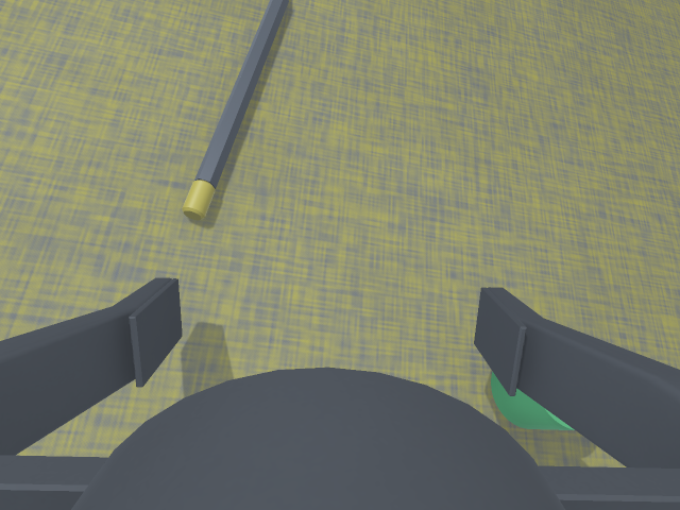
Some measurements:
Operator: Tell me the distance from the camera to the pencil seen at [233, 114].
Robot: 18.4 centimetres.
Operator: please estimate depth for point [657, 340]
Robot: 20.5 centimetres.
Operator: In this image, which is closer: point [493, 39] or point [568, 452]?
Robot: Point [568, 452].
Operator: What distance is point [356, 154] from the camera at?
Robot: 20.2 centimetres.
